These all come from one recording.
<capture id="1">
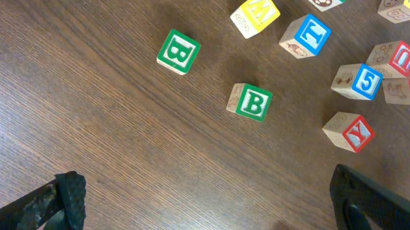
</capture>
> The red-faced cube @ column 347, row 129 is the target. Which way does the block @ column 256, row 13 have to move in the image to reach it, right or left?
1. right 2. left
1
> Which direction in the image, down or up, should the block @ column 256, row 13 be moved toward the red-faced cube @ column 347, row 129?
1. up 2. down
2
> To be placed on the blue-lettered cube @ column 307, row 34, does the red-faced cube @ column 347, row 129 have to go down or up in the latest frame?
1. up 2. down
1
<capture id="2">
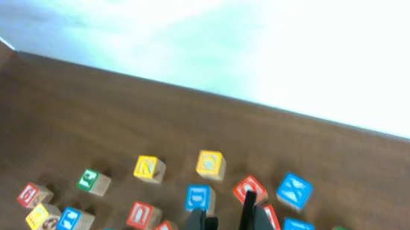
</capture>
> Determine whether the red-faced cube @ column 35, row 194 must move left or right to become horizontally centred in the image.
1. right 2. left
1
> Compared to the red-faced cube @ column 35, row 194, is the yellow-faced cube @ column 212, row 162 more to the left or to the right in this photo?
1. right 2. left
1
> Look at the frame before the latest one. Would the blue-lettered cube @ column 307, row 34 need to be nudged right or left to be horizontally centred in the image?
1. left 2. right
1
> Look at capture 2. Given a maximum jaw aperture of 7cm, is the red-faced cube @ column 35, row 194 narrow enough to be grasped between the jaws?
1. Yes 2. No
1
